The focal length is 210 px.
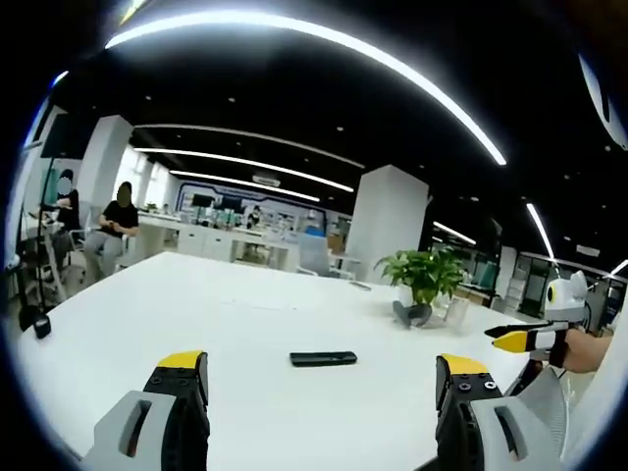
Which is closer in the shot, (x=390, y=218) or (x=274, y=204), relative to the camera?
(x=390, y=218)

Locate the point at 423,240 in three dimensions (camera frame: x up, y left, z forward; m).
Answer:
(0.232, -1.814, 3.520)

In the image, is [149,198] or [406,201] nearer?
[406,201]

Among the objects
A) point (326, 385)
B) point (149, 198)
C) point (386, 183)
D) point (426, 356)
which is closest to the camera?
point (326, 385)

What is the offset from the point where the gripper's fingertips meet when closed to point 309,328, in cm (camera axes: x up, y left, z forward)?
(-15.8, 4.0, 42.9)

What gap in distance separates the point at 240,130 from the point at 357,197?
245.2 cm

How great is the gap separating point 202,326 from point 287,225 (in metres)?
4.43

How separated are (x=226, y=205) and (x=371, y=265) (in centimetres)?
368.4

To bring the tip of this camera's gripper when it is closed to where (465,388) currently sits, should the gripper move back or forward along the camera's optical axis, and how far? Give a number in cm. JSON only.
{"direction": "back", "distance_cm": 6.2}

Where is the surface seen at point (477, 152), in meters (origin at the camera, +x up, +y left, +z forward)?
(1.330, -2.009, 1.942)

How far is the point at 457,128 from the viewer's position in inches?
66.63

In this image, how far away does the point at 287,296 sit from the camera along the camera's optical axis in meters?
0.78

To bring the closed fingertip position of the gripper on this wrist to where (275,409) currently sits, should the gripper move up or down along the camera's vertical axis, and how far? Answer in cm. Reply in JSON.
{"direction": "down", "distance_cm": 17.9}

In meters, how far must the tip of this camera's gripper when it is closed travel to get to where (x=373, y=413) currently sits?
0.26

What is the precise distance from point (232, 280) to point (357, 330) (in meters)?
0.54

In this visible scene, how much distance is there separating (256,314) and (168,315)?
0.26 metres

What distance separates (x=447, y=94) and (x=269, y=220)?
4.32 m

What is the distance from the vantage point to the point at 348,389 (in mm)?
321

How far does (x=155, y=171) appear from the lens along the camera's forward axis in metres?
3.46

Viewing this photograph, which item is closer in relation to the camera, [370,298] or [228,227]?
[370,298]

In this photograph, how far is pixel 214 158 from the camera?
385.1cm

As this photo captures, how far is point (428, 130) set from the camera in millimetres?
1974

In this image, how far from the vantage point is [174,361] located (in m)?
0.08

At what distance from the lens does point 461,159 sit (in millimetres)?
2256

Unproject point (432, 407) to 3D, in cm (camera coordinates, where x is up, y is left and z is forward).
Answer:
(-28.6, -19.9, 26.7)

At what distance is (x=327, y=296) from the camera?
899 mm

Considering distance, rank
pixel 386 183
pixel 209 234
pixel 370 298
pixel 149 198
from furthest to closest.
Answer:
pixel 149 198 > pixel 386 183 > pixel 209 234 > pixel 370 298
